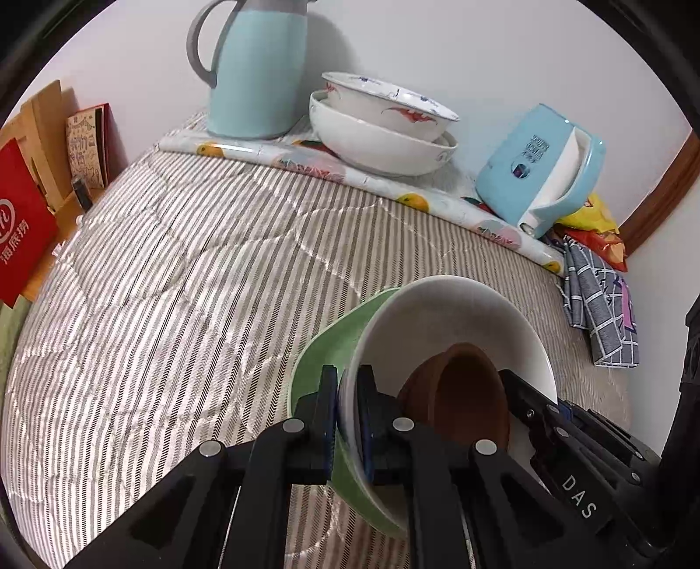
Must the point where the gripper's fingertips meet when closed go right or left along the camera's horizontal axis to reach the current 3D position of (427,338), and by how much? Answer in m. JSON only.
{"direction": "right", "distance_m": 0.043}

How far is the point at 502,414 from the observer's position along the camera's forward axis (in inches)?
4.60

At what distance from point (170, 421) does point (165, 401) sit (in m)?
0.01

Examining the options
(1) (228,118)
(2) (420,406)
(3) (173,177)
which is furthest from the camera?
(1) (228,118)

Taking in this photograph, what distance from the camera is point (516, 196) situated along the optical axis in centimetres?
30.0

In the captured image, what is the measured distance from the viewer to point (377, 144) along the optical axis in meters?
0.23

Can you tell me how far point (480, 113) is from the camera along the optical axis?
0.32 meters

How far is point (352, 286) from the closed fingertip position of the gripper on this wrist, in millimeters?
104

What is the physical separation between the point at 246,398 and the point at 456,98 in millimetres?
482

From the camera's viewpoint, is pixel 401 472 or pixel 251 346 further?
pixel 251 346

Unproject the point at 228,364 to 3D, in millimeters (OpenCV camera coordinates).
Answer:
(-79, 40, 166)

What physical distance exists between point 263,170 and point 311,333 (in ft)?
0.66

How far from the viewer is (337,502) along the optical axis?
0.14 metres

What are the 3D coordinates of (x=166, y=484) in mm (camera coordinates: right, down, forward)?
(-48, 47, 47)

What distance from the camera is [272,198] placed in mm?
248

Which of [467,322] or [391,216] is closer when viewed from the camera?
[467,322]

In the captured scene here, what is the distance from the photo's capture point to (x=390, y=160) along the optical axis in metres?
0.25

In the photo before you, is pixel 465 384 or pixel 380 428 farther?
pixel 465 384

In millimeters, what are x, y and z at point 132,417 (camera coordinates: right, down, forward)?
(-143, 75, 126)

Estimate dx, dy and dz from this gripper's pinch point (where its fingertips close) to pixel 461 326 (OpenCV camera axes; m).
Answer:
(0.065, -0.023, 0.010)

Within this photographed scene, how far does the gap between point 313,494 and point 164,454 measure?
100 mm

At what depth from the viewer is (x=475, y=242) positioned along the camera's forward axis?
0.983ft

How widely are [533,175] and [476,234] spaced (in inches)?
5.02

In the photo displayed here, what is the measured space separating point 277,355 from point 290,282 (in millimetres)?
60

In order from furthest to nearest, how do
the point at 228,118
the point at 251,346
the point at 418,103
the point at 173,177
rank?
1. the point at 418,103
2. the point at 228,118
3. the point at 173,177
4. the point at 251,346

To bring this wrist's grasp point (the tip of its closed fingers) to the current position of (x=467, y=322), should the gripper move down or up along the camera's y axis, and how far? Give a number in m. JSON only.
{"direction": "up", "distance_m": 0.025}

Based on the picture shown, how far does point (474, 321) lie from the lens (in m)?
0.14
